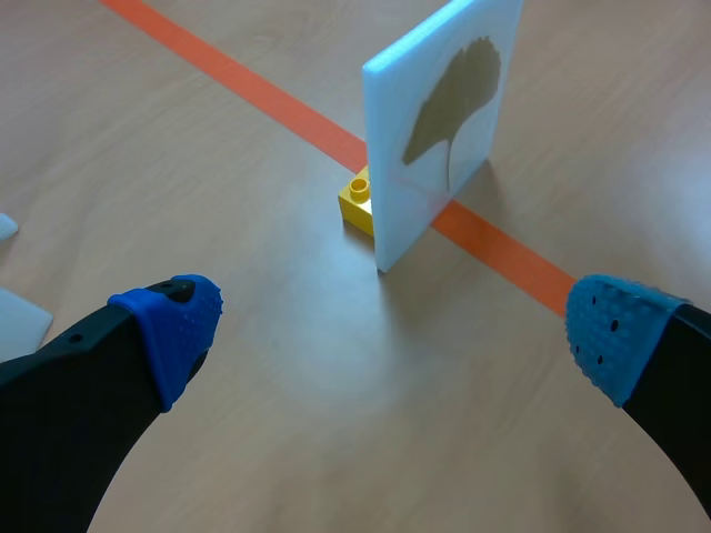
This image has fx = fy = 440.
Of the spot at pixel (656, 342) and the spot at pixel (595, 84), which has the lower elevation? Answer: The spot at pixel (595, 84).
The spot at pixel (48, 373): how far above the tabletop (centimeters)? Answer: 12.2 cm.
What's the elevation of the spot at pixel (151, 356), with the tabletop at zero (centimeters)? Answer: 10.1 cm.
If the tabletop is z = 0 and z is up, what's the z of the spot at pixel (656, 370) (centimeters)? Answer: 9.8 cm.
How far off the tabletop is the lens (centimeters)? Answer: 18.1 cm.
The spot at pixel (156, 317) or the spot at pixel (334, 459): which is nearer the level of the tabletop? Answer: The spot at pixel (334, 459).
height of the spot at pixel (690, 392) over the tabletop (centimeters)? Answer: 10.1 cm.
